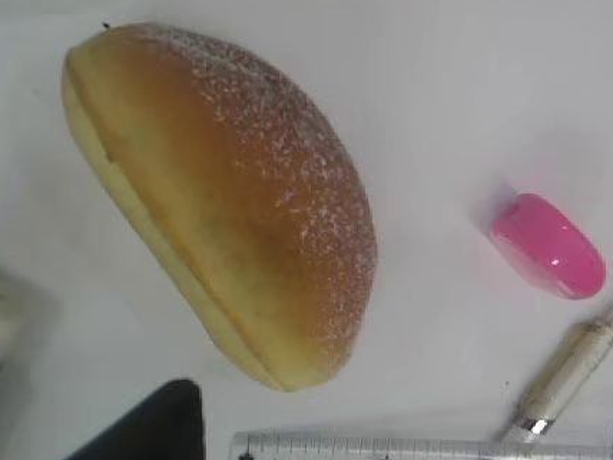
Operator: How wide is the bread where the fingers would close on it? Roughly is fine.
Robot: 6 cm
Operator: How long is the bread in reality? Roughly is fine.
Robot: 10 cm
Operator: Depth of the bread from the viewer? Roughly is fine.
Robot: 17 cm
